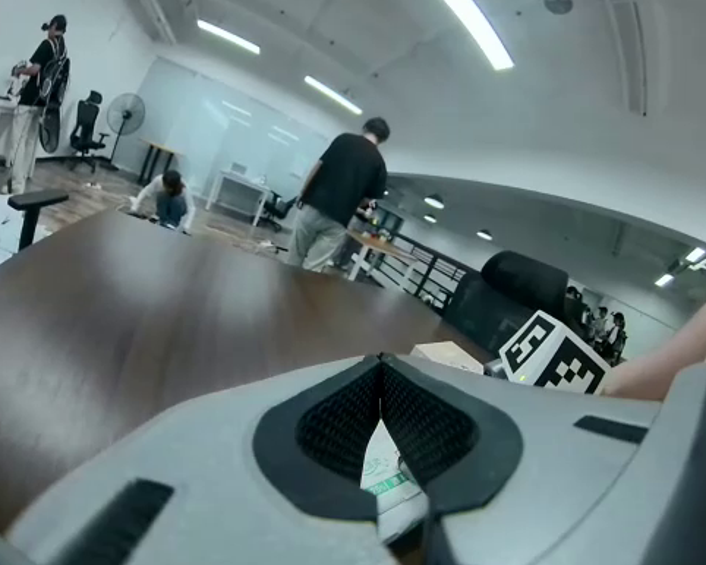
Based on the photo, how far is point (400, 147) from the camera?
3849mm

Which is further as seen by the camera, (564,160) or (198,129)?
(198,129)

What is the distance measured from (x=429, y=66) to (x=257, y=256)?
374.3 cm

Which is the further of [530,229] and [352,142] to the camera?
[530,229]

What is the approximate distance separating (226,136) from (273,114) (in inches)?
42.10

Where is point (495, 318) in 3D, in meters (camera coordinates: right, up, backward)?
(0.545, -0.154, -0.763)

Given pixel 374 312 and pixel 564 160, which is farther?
pixel 564 160

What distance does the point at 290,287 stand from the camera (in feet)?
1.924

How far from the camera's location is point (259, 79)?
10.622 feet

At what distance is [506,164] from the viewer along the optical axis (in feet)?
6.985

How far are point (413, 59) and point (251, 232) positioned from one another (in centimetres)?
377.6

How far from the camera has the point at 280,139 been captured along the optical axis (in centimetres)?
400.7

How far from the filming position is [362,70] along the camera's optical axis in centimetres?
296.8

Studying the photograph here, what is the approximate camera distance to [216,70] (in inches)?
110.36

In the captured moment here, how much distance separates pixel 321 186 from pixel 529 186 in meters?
2.303

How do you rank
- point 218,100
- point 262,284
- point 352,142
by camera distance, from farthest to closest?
point 218,100 > point 352,142 > point 262,284

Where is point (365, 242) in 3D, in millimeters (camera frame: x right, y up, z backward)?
(150, 487, -2646)

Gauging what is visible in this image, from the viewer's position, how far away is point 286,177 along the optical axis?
14.509 ft

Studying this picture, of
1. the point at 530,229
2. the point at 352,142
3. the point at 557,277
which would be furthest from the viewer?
the point at 530,229

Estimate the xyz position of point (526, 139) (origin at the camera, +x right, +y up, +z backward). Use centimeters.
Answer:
(210.4, 167.6, -186.1)

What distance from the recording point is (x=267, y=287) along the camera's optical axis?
0.528 meters

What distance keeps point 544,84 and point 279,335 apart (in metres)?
3.619

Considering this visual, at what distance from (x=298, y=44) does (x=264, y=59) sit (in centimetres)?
90.6
